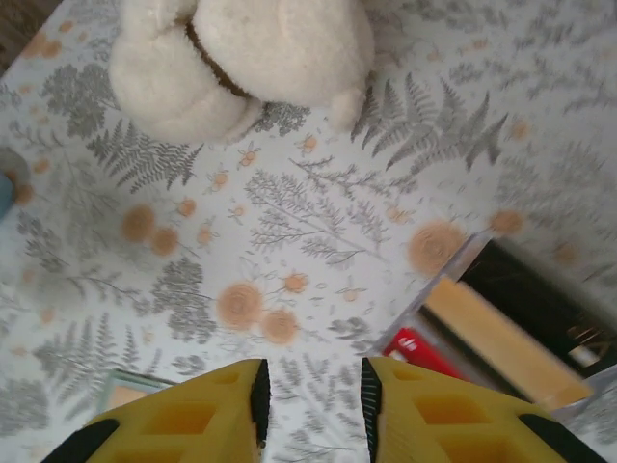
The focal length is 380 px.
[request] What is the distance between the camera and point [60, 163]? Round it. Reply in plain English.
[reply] I'd estimate 0.44m.
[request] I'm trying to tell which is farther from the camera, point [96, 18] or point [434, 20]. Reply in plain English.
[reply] Point [96, 18] is farther.
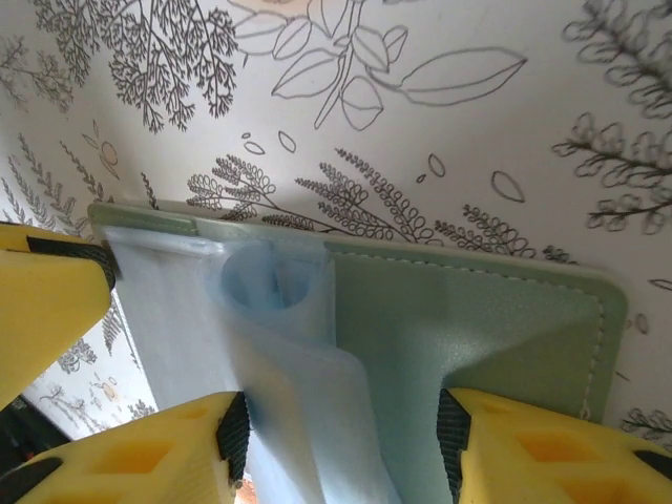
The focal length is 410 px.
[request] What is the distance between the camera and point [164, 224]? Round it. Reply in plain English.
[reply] I'd estimate 0.13m.
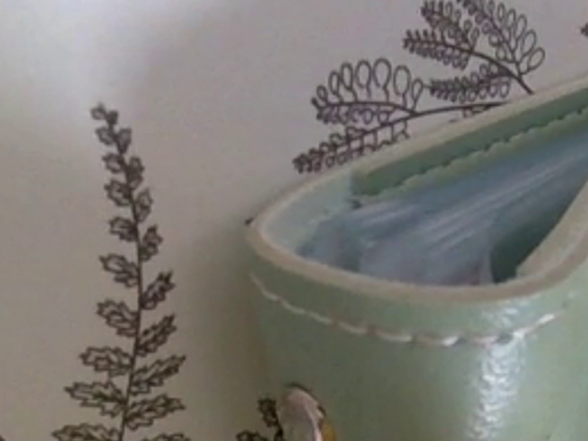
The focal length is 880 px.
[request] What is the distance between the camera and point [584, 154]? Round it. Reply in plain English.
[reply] I'd estimate 0.10m.
